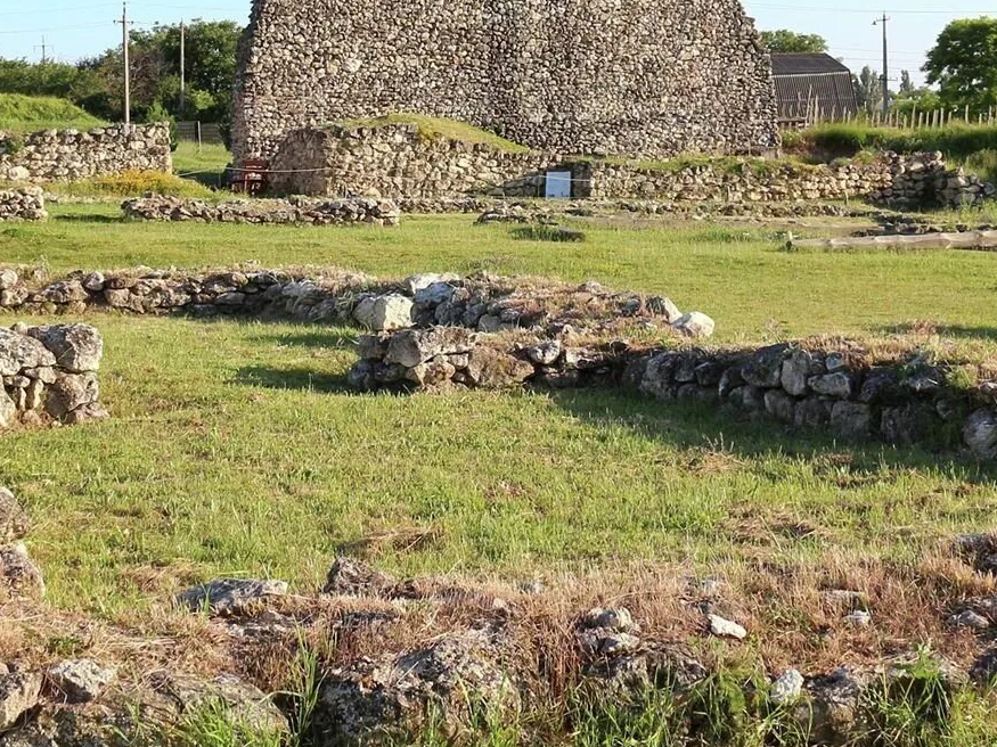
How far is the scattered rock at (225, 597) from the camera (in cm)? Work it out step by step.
Edge pixels: (176, 595), (286, 595)
Physical size ≈ 35.9 cm
Size in pixels = 286 - 176 = 110 px
Focal length ≈ 1550 px
Depth = focal length * physical size / size in pixels = 1550 * 35.9 / 110 = 505.9 cm
